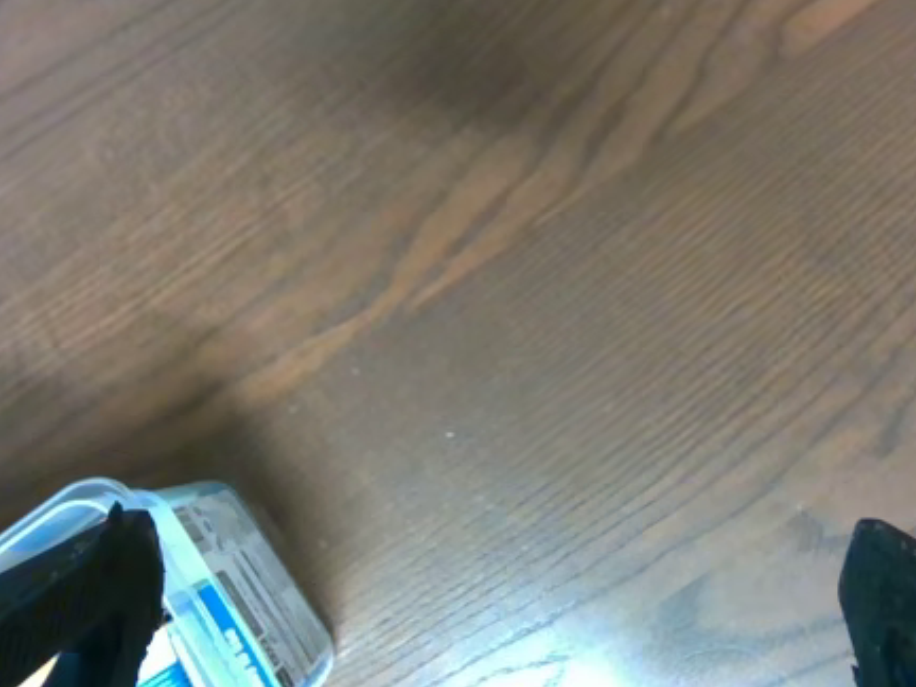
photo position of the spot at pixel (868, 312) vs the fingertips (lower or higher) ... higher
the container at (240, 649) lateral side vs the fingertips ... left
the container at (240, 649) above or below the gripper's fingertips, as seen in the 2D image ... below
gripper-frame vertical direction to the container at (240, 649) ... down
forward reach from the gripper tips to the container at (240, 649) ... 0.12 m
